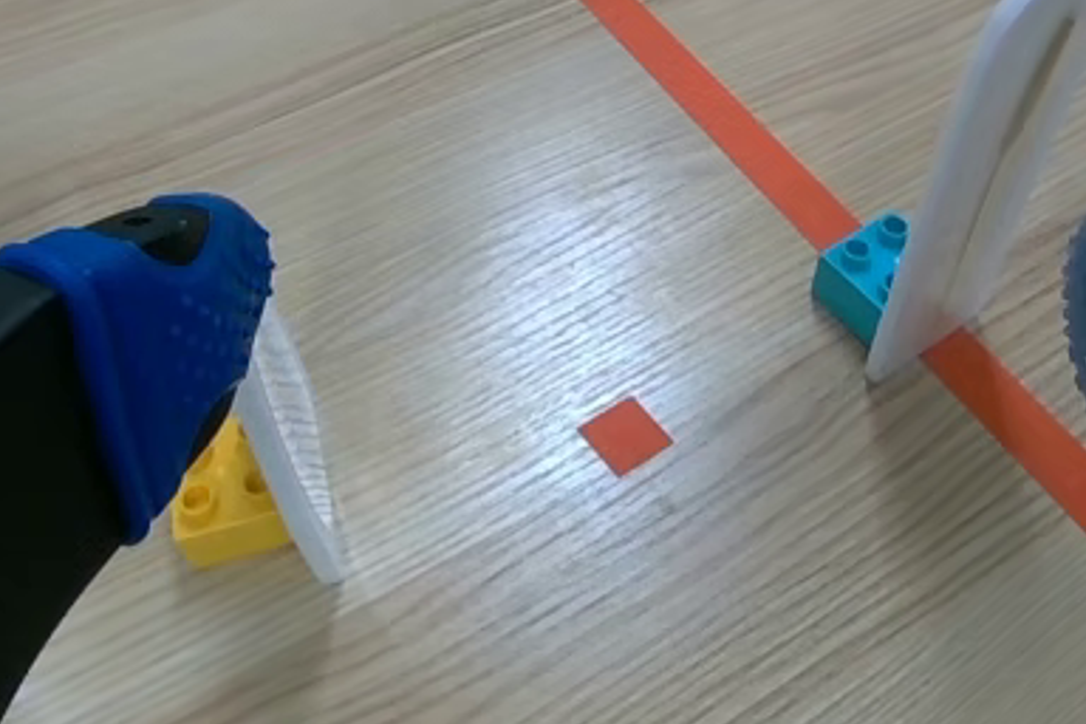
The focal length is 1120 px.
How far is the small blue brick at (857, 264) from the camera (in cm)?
35.3
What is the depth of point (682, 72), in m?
0.419
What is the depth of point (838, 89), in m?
0.415
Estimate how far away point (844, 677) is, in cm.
27.8
